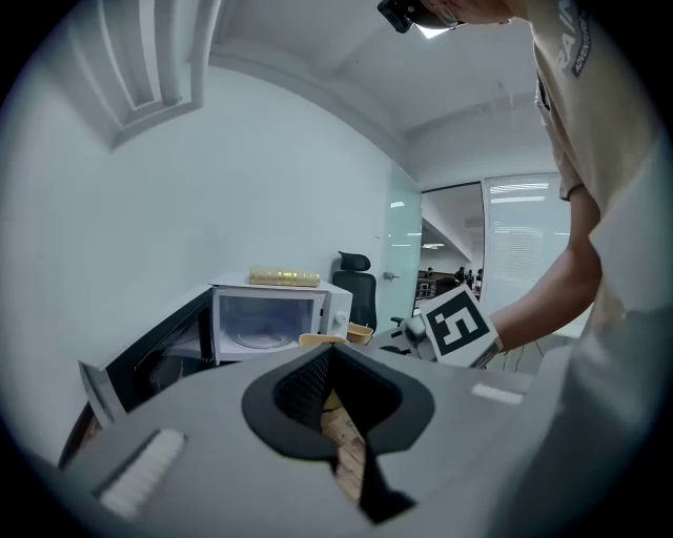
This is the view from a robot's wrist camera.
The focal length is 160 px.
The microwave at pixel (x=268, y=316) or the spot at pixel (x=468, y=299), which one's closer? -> The spot at pixel (x=468, y=299)
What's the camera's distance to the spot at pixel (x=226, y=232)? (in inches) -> 32.6 in
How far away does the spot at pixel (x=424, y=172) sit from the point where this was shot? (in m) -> 2.070 m
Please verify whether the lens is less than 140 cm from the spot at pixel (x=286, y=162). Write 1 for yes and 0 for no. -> 1
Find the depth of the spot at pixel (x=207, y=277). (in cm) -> 78.2 cm
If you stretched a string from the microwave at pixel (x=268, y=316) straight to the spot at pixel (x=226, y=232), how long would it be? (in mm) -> 602 mm
